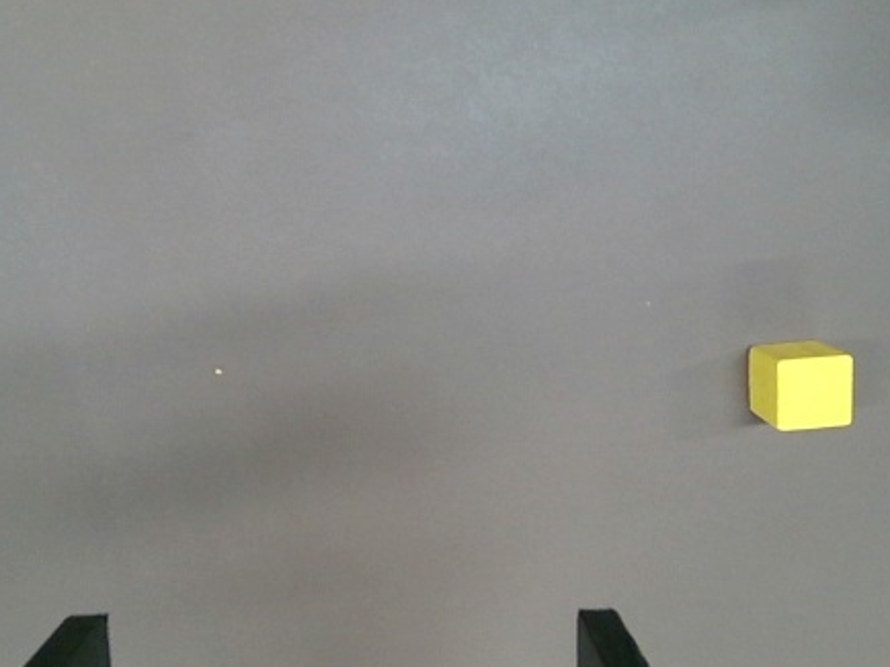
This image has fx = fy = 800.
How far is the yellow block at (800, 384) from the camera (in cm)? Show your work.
Real span ≈ 6.1 cm
Endpoints: (800, 341), (800, 429)
Apparent span = 429 - 341 = 88 px
Depth = focal length · real span / apparent span = 800 · 6.1 / 88 = 55.5 cm
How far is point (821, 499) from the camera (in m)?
0.590
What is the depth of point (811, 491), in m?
0.588
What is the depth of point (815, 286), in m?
0.559
